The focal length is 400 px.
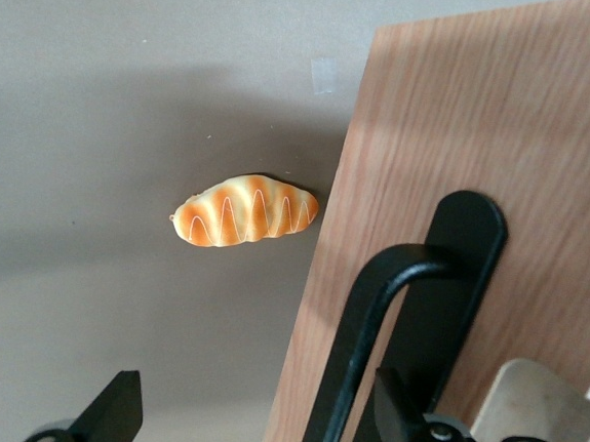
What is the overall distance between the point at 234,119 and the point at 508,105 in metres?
0.260

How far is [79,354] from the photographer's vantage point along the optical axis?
1.222ft

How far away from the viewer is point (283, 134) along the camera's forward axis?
372 millimetres

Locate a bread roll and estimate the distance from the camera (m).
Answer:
[245,209], 0.345 m

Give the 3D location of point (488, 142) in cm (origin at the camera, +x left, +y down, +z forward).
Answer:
(-6.3, -2.6, 13.2)

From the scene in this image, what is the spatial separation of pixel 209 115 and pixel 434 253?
0.865ft

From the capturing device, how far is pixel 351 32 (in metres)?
0.362

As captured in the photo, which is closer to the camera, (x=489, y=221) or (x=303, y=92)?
(x=489, y=221)

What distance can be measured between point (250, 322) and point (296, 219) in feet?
0.437

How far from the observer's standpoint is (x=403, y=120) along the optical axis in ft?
0.558

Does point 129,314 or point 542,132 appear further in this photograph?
point 129,314

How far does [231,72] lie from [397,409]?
11.74 inches

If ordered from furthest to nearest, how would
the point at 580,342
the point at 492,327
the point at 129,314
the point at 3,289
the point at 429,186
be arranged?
the point at 129,314
the point at 3,289
the point at 429,186
the point at 492,327
the point at 580,342

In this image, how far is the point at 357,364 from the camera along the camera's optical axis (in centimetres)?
12.9

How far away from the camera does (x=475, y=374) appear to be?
12.6 centimetres

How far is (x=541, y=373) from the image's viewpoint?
11.3 cm

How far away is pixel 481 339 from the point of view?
125 mm

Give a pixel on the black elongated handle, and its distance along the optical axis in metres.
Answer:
[390, 357], 0.154 metres

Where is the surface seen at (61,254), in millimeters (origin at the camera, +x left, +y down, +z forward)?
(203, 29, 337)
